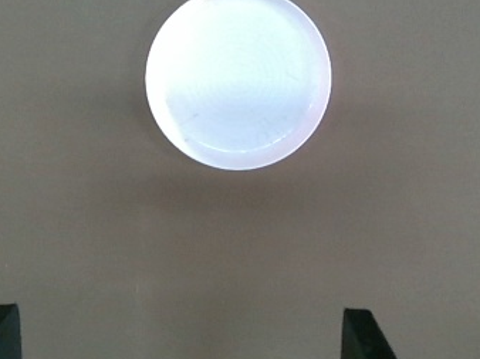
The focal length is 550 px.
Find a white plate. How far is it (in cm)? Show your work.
Location: (239, 73)
Endpoints: (173, 13), (303, 142)
Apparent size = √((303 - 173)² + (142 - 13)²) = 183 px
Actual size ≈ 18.5 cm
Depth = focal length × actual size / apparent size = 550 × 18.5 / 183 = 55.6 cm
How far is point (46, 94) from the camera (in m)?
0.568
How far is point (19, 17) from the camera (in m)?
0.550
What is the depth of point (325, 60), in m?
0.548
